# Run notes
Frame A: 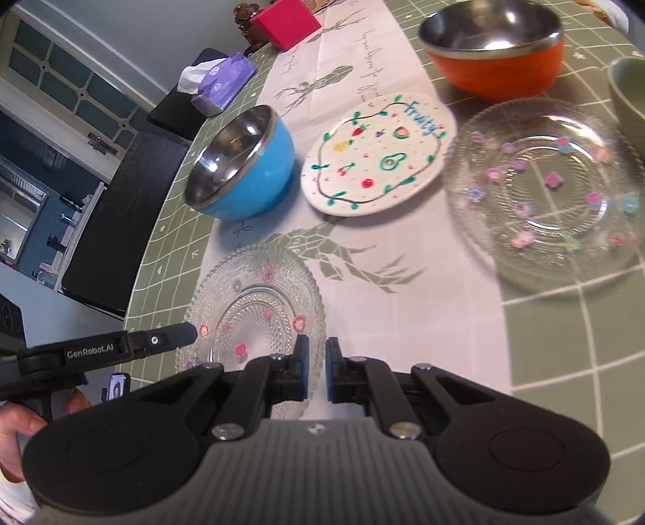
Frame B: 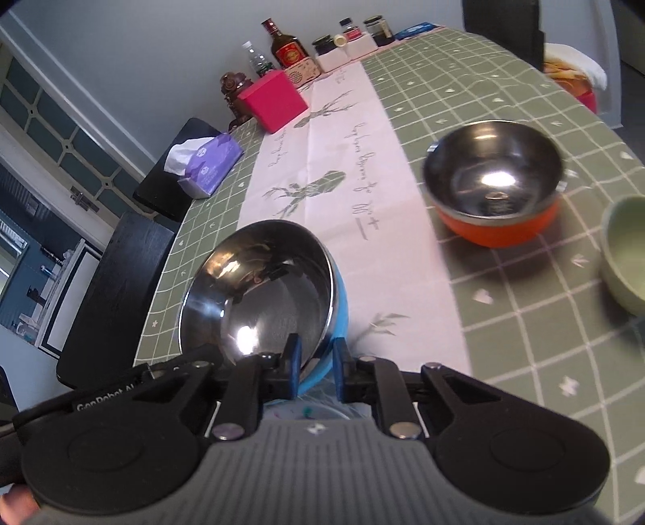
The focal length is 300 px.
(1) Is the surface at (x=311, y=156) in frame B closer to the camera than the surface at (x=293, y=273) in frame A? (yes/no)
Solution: no
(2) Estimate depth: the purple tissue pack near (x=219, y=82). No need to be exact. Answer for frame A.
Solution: 566 mm
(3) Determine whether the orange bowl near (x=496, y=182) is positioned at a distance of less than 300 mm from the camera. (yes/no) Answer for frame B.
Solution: yes
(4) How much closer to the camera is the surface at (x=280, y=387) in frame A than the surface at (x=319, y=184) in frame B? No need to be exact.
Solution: 344 mm
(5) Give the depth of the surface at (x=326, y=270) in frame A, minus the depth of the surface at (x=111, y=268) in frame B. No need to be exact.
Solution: -305 mm
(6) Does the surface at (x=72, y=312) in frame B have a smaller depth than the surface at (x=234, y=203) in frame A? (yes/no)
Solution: no
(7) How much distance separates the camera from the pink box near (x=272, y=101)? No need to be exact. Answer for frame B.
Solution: 622 mm
